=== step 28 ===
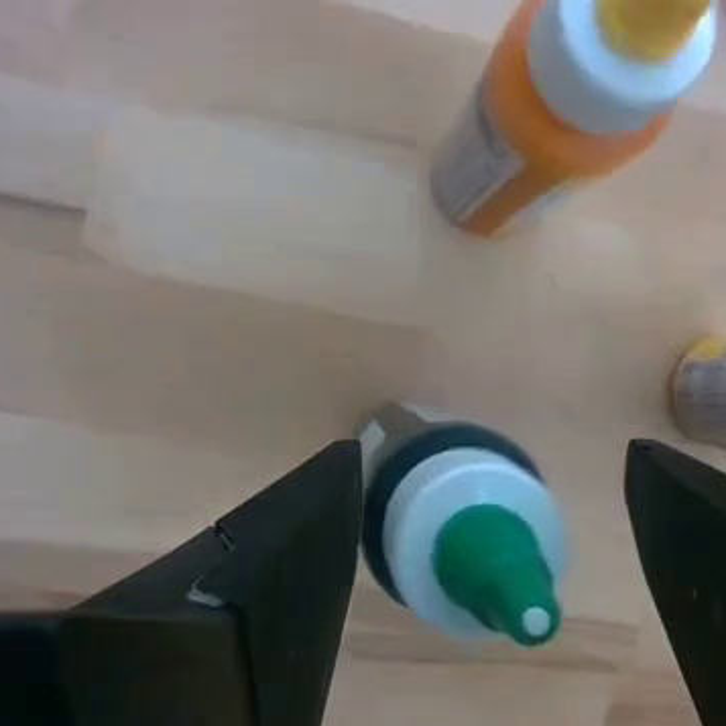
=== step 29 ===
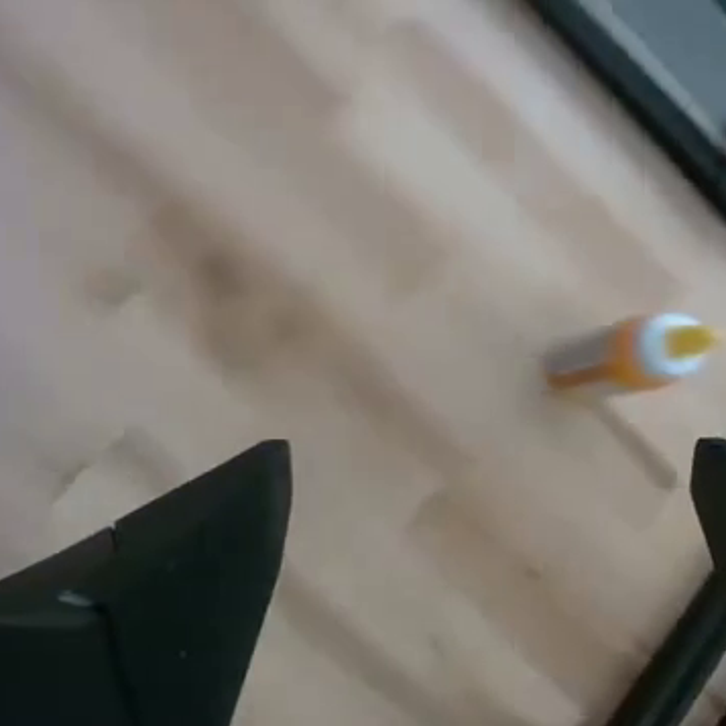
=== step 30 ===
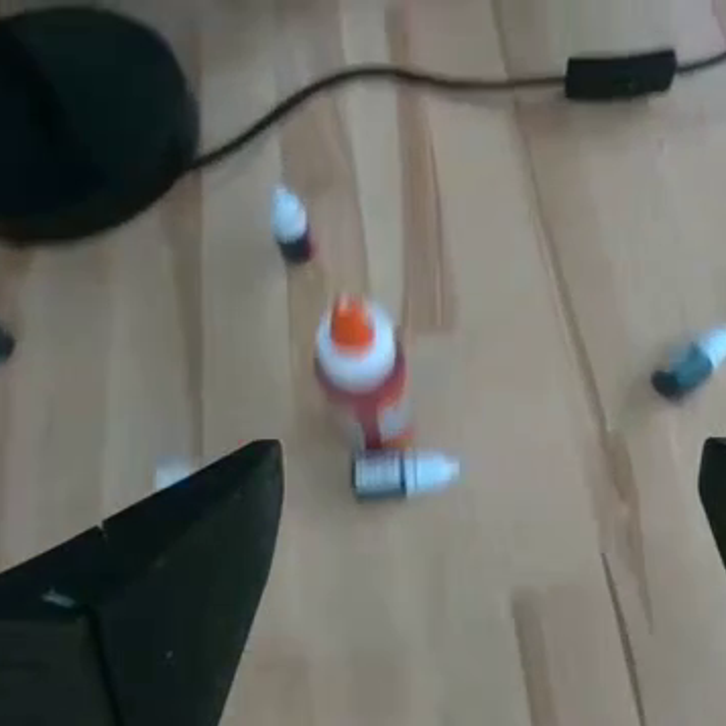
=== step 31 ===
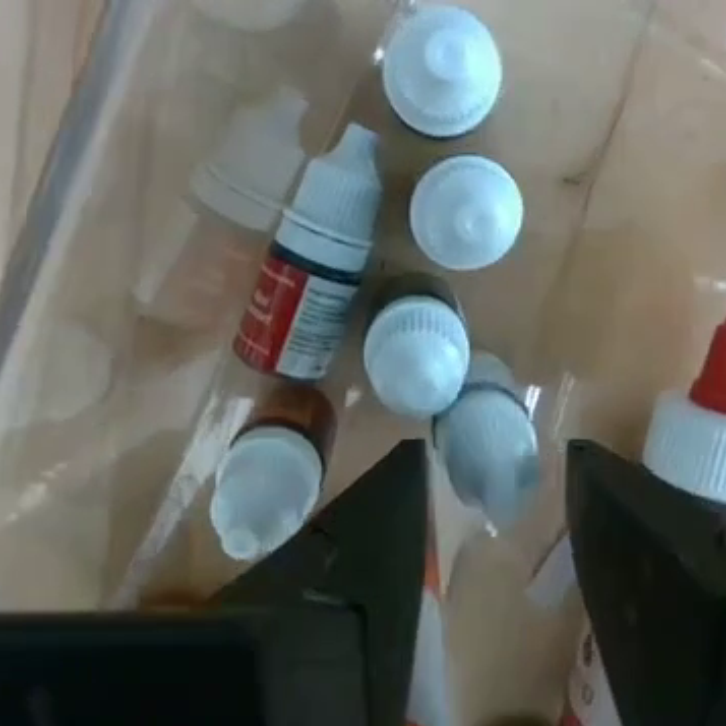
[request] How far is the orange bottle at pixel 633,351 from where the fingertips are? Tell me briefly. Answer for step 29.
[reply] Roughly 7.4 in.
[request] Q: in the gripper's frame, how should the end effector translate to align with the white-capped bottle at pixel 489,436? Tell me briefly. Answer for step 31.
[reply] That's 0.1 in to the left and 0.2 in up.
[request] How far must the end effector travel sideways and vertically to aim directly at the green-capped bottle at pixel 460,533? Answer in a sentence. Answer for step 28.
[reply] The move is 0.3 in to the left and 0.2 in down.
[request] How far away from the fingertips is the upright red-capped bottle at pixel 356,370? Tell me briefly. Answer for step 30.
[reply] 5.0 in, roughly.
